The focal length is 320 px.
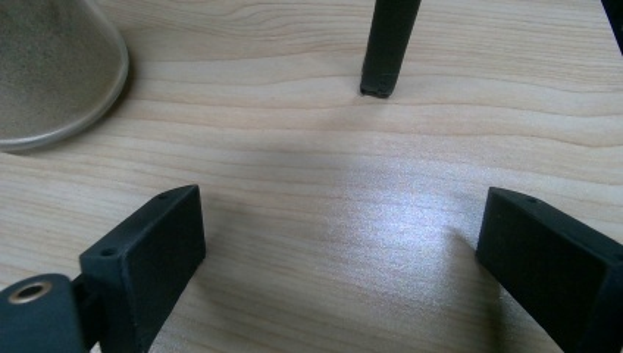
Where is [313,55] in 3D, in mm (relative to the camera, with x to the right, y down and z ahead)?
(2, -72, 188)

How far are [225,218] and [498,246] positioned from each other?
0.351ft

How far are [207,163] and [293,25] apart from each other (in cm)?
10.6

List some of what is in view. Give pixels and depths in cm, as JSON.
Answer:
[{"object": "shelf leg", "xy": [387, 46], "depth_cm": 14.0}]

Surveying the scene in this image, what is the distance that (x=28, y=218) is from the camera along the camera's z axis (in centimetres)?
14.9

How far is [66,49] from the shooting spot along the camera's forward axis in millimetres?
144

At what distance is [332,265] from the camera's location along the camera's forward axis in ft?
0.441

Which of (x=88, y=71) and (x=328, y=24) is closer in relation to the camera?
(x=88, y=71)

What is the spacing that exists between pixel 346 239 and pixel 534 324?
7.8cm

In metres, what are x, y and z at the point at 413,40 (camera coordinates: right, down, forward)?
(0.062, -0.082, 0.189)

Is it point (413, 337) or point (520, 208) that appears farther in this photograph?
point (413, 337)

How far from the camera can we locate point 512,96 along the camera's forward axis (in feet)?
0.555

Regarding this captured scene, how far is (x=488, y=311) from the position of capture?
125mm

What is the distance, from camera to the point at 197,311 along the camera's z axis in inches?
5.04

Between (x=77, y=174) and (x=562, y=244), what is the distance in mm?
194

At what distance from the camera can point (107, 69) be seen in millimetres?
166

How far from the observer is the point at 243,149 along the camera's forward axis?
161 mm

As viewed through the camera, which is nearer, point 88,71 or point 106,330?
point 106,330
